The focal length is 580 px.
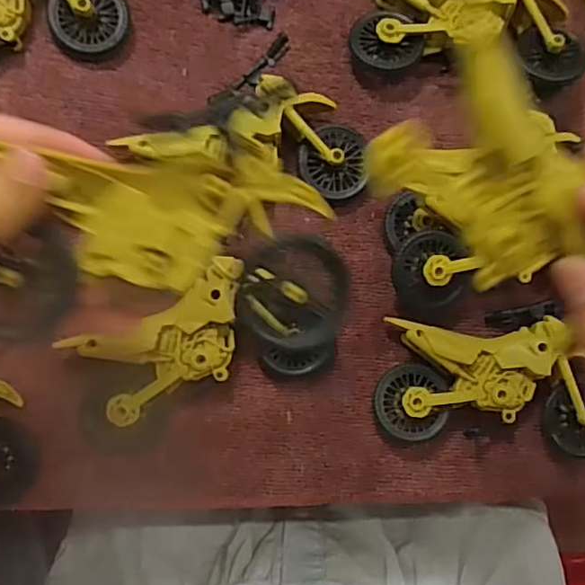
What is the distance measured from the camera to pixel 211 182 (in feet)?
0.605

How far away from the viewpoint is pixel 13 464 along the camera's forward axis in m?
0.266

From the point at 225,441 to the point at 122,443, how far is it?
4.6cm

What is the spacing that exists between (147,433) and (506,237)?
18.9 centimetres

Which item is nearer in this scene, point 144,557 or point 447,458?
point 447,458

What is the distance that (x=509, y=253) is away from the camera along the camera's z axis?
0.154 metres

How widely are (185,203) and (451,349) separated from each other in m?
0.148

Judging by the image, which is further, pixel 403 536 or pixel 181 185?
pixel 403 536

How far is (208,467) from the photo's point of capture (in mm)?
272

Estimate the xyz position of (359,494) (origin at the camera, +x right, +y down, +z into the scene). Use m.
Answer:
(0.033, 0.099, 0.276)

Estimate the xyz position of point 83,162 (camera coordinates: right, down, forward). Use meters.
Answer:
(-0.062, -0.038, 0.182)

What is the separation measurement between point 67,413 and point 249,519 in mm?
159

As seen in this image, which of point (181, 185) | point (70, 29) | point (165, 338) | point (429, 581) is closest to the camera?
point (181, 185)

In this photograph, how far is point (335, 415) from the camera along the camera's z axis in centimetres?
28.1

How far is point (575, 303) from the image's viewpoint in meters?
0.158

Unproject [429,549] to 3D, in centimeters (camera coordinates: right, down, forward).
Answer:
(8.7, 16.4, 35.5)

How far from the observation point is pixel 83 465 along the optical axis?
0.879 feet

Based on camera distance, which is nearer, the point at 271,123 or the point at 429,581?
the point at 271,123

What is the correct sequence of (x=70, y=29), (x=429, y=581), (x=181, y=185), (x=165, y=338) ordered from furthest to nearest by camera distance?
(x=429, y=581)
(x=70, y=29)
(x=165, y=338)
(x=181, y=185)

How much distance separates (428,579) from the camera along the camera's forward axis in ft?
1.126

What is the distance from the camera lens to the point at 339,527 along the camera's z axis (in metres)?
0.368

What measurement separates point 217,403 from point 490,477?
0.139 m

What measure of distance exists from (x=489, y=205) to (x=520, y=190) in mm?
10
